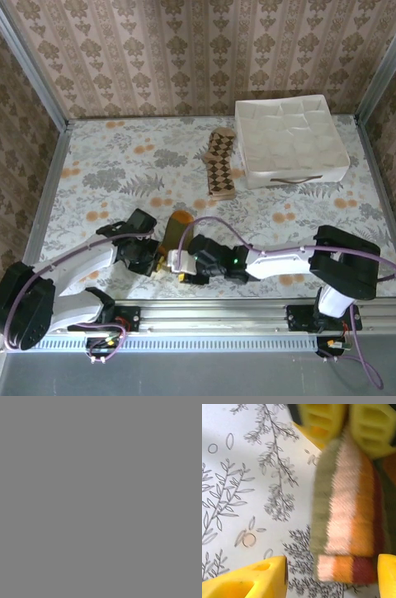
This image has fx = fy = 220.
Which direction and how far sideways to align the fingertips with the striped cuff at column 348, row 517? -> right 7 mm
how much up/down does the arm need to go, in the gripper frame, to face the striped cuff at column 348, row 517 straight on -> up 16 mm
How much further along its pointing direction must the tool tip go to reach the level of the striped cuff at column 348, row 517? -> ~14 mm
